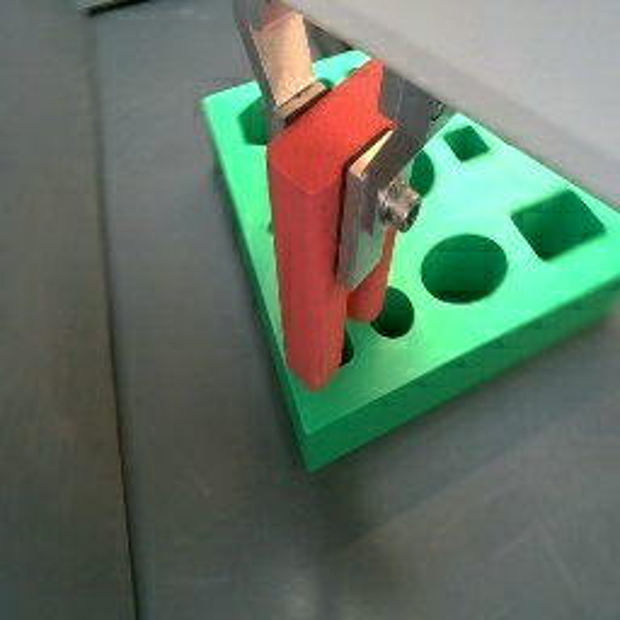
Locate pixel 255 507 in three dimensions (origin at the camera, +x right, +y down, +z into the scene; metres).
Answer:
(-0.027, 0.084, 0.218)

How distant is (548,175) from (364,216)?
21.5 cm

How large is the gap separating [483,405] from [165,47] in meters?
0.439

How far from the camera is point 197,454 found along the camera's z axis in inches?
9.15

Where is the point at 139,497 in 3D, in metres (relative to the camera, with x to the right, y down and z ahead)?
(-0.096, 0.082, 0.222)

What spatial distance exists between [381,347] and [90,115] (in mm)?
342

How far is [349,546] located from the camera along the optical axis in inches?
8.20

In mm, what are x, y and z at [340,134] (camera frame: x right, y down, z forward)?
(12, -44, 124)

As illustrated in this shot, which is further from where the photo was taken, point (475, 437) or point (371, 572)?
point (475, 437)

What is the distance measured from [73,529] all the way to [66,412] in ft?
0.164

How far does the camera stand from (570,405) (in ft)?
0.787

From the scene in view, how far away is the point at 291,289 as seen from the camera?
15.1 cm

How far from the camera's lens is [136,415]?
244 millimetres

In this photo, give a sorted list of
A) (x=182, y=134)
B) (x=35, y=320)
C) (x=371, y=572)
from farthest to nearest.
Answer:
(x=182, y=134) > (x=35, y=320) > (x=371, y=572)

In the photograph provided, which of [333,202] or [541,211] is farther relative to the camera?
[541,211]

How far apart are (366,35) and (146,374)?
22.9 cm

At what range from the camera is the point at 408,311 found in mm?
223

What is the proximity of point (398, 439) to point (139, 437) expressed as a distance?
162 mm

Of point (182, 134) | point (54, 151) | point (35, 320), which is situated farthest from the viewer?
point (182, 134)

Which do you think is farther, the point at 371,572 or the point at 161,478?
the point at 161,478

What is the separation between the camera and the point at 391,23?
71mm

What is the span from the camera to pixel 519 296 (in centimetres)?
21.6

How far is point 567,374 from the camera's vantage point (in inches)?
9.81
